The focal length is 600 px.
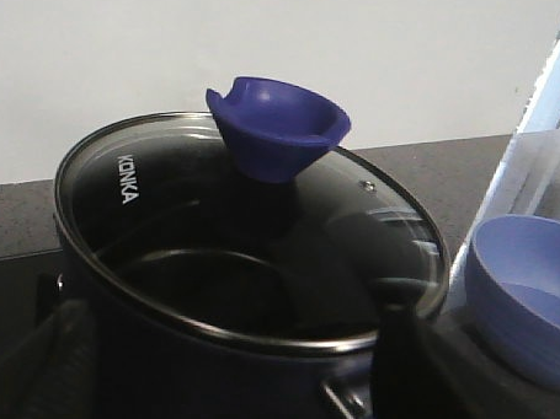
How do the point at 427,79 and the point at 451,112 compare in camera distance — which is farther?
the point at 451,112

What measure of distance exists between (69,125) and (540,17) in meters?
0.568

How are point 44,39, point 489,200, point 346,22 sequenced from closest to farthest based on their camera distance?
1. point 44,39
2. point 346,22
3. point 489,200

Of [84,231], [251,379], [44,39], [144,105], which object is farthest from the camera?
[144,105]

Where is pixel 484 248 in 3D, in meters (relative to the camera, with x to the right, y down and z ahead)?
(0.151, 0.029, 0.468)

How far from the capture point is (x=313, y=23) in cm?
55.7

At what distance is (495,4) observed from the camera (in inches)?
26.74

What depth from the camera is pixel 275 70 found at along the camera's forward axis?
0.562m

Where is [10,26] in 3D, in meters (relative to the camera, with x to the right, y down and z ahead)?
(-0.189, -0.129, 0.411)

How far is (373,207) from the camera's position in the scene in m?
0.288

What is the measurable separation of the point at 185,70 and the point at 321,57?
146mm

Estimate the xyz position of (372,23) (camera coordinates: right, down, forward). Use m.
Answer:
(0.091, -0.183, 0.597)

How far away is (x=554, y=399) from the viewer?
41.8 centimetres

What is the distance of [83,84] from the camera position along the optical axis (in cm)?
46.5

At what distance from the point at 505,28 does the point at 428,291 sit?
0.566m

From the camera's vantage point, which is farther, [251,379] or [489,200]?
[489,200]

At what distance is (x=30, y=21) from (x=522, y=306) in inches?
14.97

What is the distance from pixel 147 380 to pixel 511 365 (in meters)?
0.289

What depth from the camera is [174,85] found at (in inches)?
20.11

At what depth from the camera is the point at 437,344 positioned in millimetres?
101

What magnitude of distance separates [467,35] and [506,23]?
61 millimetres

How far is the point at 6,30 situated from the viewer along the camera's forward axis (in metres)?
0.411

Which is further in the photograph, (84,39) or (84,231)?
(84,39)
